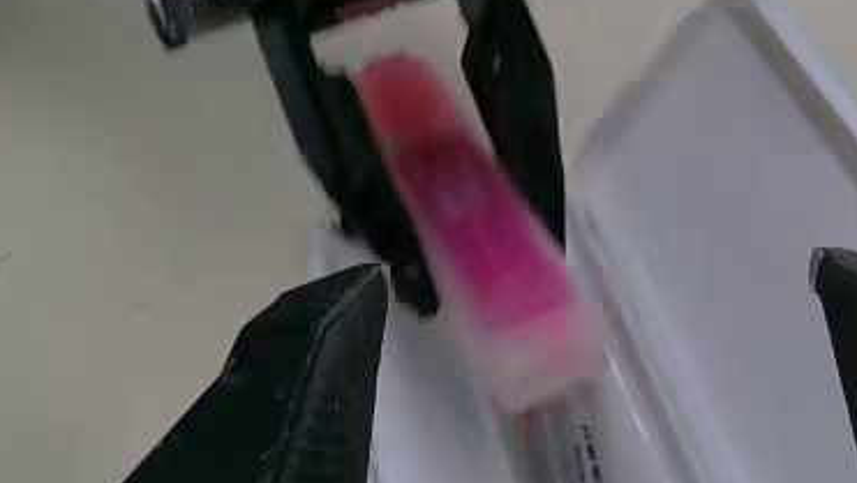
How far does the pink highlighter extend at its longest?
Answer:
roughly 9.4 cm
Judging by the image, how wide do you think the pink highlighter is?
Answer:
roughly 2.5 cm
